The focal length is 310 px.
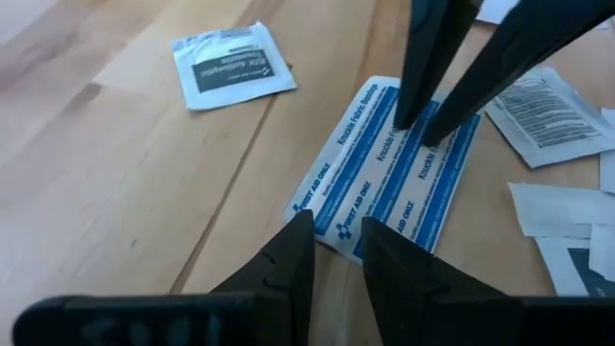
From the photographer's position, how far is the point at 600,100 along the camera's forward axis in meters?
0.152

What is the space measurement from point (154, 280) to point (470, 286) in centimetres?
9.1

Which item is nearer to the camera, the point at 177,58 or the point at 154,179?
the point at 154,179

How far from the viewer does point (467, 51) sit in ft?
0.557

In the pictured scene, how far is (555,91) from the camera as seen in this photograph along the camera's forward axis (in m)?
0.153

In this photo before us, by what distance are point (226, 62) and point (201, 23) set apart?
3.9cm

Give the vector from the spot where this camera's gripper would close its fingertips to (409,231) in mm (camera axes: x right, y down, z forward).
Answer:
(26, 1, 3)

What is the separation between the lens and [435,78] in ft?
0.385

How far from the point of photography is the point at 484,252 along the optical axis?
4.29 inches

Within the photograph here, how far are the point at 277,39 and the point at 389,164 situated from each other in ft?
0.309

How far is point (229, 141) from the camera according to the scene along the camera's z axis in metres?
0.130

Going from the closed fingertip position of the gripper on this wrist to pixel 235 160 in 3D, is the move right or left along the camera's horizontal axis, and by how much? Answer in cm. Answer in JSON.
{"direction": "left", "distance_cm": 4.0}

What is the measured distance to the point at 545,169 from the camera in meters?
0.129

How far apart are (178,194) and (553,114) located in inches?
6.69

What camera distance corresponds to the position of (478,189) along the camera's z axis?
12.3 cm

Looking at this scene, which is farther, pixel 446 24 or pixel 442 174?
pixel 442 174

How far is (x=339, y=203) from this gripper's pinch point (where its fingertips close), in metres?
0.011

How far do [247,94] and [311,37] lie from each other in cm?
5.5

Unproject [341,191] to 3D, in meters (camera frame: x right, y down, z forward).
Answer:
(0.012, 0.006, 0.120)

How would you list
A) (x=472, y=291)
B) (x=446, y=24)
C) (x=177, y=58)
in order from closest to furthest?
1. (x=472, y=291)
2. (x=446, y=24)
3. (x=177, y=58)

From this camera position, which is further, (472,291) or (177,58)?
(177,58)

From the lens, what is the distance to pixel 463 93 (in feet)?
0.339

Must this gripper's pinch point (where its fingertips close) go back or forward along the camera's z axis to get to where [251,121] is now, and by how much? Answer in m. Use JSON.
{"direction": "forward", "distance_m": 0.027}

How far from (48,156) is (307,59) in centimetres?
12.1

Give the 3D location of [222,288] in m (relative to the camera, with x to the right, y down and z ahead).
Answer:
(-0.017, 0.022, 0.061)

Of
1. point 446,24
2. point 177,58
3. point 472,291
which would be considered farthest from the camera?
point 177,58

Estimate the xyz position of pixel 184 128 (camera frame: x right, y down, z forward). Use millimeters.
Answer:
(-54, -20, 133)
